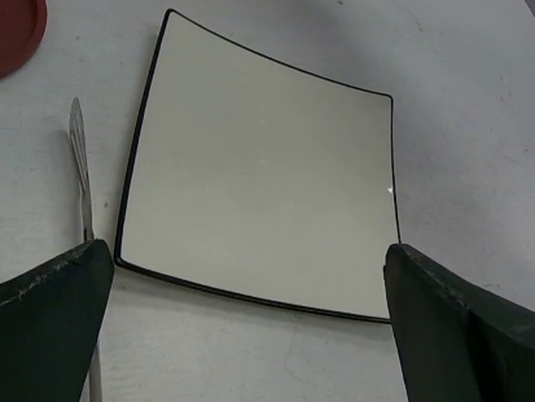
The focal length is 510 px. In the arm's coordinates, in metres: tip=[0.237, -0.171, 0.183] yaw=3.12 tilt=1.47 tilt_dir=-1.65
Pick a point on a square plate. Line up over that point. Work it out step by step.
Square plate: at (261, 184)
Spot straight below the gripper: (114, 377)
Offset right in the picture ≈ 0.079 m
Offset up in the picture ≈ 0.140 m
Picture right, in the arm's axes = (cos(yaw), sin(yaw)) = (cos(3.12), sin(3.12)) = (-1.000, 0.022)
Picture up, in the arm's axes = (-sin(yaw), cos(yaw)) = (-0.022, -1.000)
Move = offset right * picture right + offset up * picture up = 0.079 * (-1.000, 0.022) + 0.140 * (-0.022, -1.000) = (-0.082, -0.138) m
Goal = tip + move = (0.237, -0.171) + (-0.082, -0.138) = (0.155, -0.309) m
Distance to move = sqrt((-0.082)^2 + (-0.138)^2) = 0.161 m
Already lined up (within 0.02 m)? 0.161 >= 0.02, so no
